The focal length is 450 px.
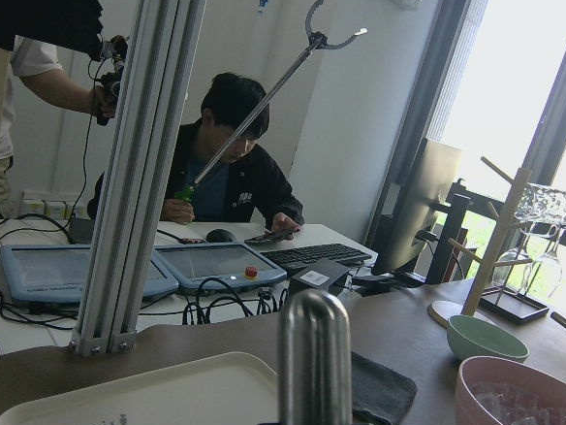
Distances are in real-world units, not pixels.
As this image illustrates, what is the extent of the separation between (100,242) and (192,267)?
0.56 m

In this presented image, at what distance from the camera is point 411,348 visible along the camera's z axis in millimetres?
768

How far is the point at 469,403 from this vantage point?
1.575 ft

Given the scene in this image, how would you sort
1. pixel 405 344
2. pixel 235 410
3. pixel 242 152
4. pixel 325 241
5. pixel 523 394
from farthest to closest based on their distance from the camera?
1. pixel 325 241
2. pixel 242 152
3. pixel 405 344
4. pixel 523 394
5. pixel 235 410

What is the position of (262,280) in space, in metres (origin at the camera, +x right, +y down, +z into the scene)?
(-0.049, 0.160, 1.054)

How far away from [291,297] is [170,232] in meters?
1.20

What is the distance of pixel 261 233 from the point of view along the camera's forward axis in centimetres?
152.1

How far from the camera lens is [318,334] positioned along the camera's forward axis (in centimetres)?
13.5

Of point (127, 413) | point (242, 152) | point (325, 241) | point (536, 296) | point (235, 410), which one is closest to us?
point (127, 413)

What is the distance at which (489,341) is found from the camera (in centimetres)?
81.0

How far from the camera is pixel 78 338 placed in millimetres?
513

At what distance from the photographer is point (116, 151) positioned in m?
0.47

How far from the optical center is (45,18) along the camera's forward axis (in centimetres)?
89.9

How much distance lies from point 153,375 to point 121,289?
0.338ft

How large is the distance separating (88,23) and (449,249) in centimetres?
101.0

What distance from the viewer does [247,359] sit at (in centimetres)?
59.2

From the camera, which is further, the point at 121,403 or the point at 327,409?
the point at 121,403

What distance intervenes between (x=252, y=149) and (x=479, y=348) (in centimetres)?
106.1

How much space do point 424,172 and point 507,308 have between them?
1.390 feet

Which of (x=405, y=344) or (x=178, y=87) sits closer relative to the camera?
(x=178, y=87)

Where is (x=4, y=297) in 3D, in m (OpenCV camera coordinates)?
(-0.479, 0.146, 0.774)

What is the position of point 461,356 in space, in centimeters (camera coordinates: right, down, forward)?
(29.5, 23.7, 74.5)

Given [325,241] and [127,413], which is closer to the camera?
[127,413]
